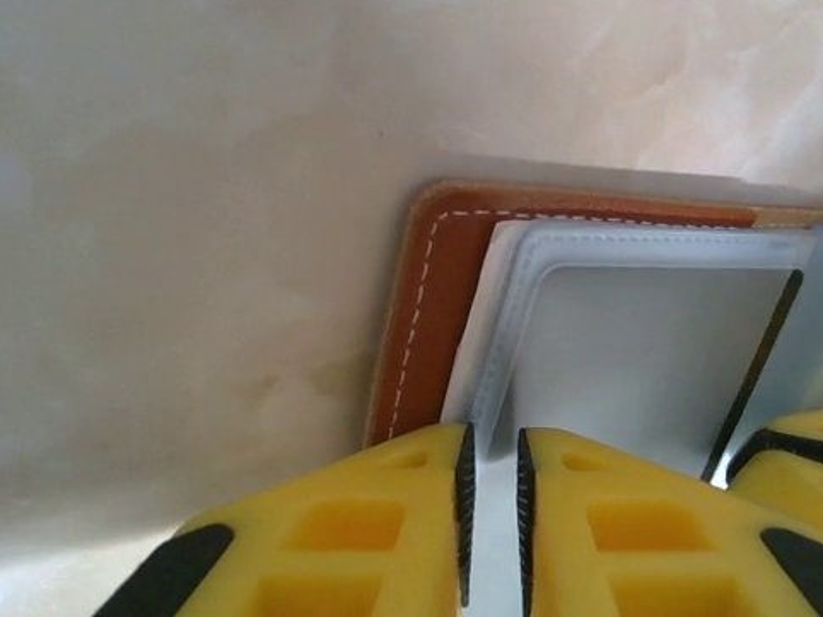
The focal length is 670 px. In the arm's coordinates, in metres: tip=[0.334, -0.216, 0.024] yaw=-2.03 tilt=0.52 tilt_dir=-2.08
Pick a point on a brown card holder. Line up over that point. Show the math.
Brown card holder: pixel (456, 214)
Going straight down, the gripper lands at: (488, 445)
Offset right in the image ≈ -0.003 m
Offset up in the image ≈ 0.037 m
Image right, in the arm's axes = (cos(yaw), sin(yaw)) = (cos(-2.03), sin(-2.03)) = (-0.443, -0.896)
Image up, in the arm's axes = (-sin(yaw), cos(yaw)) = (0.896, -0.443)
Move = offset right × image right + offset up × image up = -0.003 × (-0.443, -0.896) + 0.037 × (0.896, -0.443) = (0.034, -0.014) m
Goal = tip + move = (0.334, -0.216) + (0.034, -0.014) = (0.368, -0.230) m
Distance to move = √(0.034² + (-0.014)²) = 0.037 m
Lined up before moving (within 0.02 m)? 0.037 ≥ 0.02, so no
